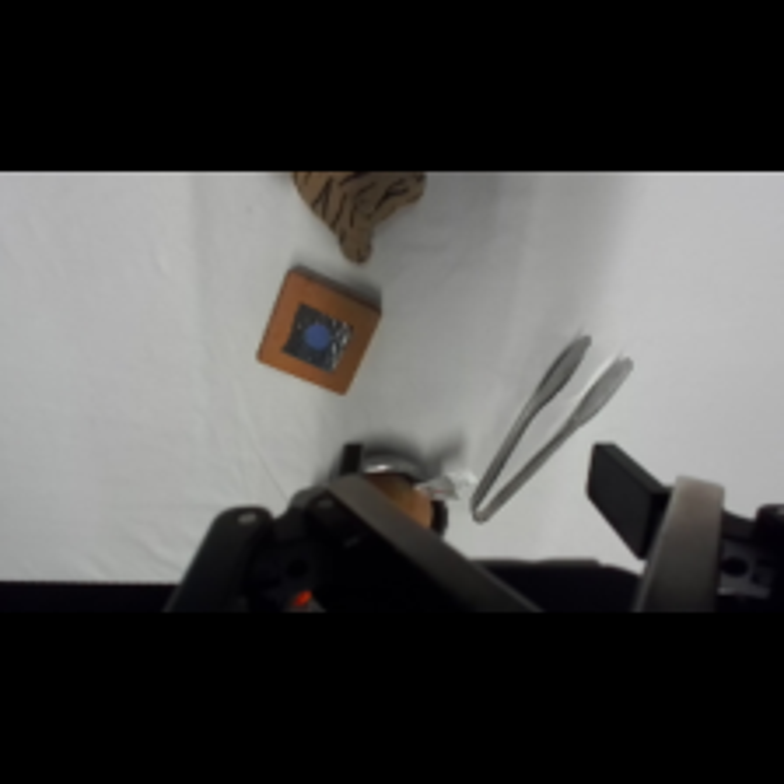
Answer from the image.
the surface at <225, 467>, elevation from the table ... 0 millimetres.
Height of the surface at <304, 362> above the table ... 37 millimetres.
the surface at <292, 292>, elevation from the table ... 37 millimetres.
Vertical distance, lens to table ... 421 millimetres.
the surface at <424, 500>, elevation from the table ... 58 millimetres.
